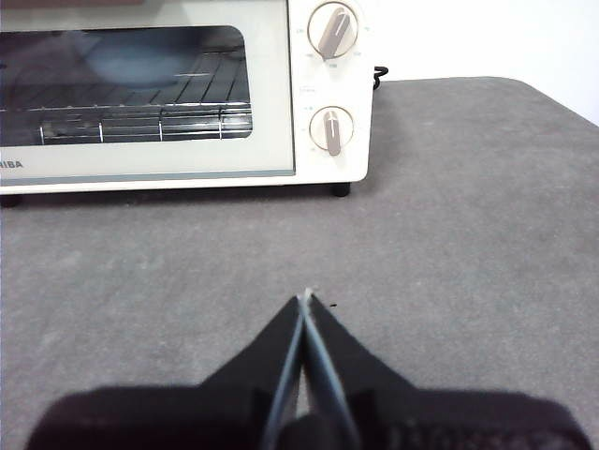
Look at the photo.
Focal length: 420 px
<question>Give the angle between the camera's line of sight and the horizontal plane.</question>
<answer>35°</answer>
